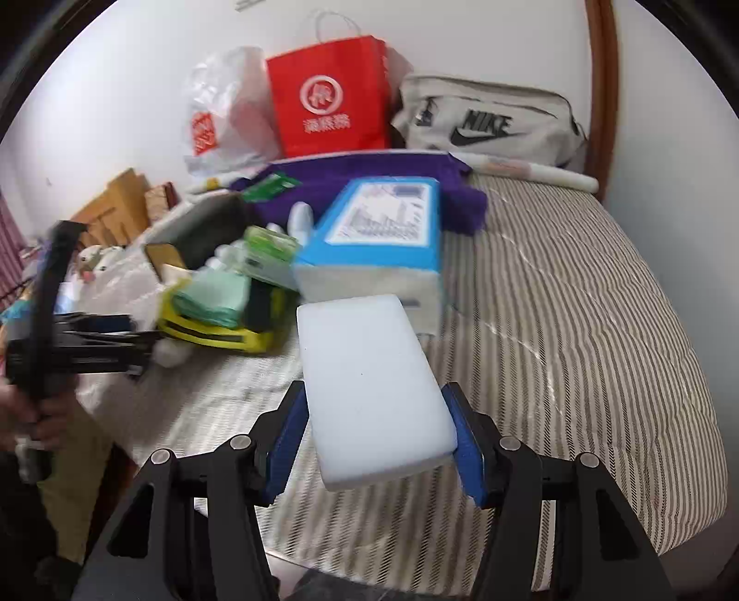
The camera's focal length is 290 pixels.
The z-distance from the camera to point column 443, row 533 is 105 millimeters.
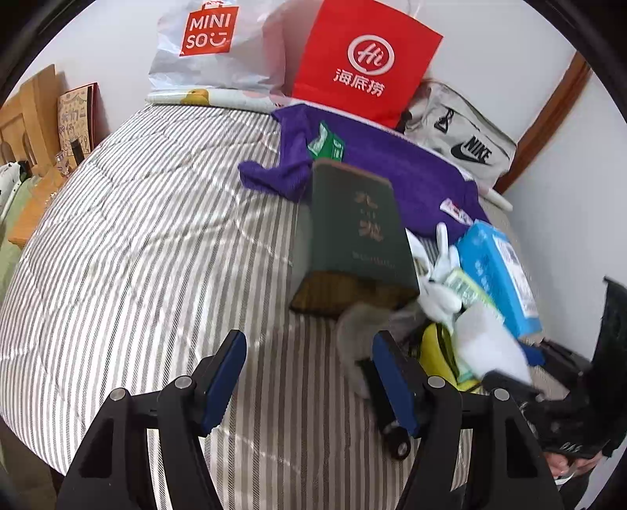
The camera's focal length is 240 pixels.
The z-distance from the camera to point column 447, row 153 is 418 millimeters.
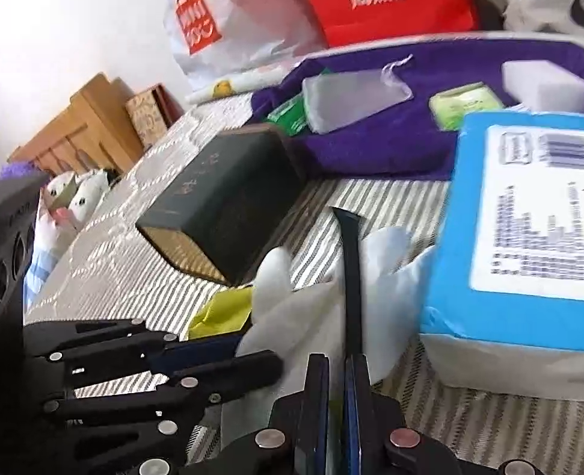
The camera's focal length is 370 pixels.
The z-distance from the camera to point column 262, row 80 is 527 millimeters.
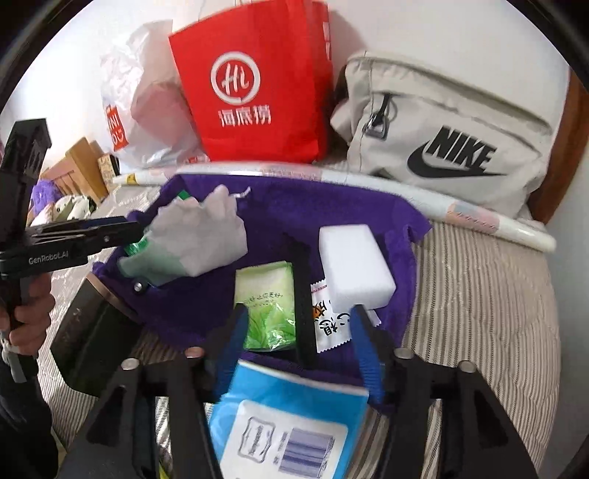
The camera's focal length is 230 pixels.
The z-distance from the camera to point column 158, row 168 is 351 millimeters.
